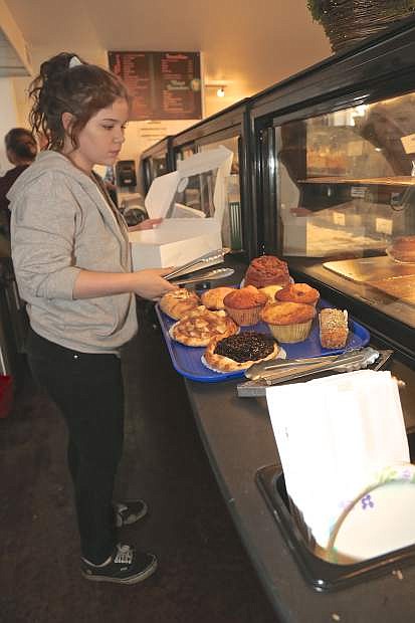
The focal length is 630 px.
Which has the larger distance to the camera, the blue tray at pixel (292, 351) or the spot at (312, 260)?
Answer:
The spot at (312, 260) is further away.
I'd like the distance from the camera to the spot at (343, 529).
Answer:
Maybe 71.7 centimetres.
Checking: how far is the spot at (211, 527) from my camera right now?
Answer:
It's 149.4 centimetres away.
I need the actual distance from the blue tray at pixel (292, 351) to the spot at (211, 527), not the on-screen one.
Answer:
Around 58.9 centimetres, point to point.
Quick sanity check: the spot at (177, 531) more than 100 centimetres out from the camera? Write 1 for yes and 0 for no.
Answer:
1
